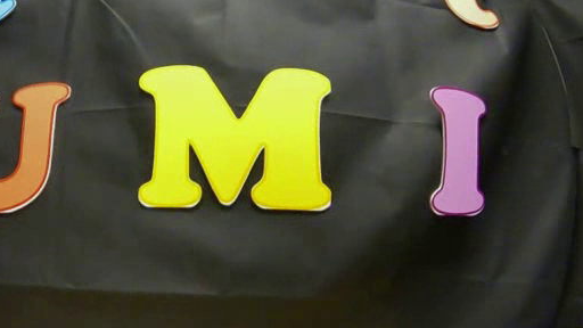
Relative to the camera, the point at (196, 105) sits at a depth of 622 mm.
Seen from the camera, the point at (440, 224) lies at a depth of 723 mm.
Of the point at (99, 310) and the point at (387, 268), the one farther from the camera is the point at (387, 268).
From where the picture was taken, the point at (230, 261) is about 595 mm away.
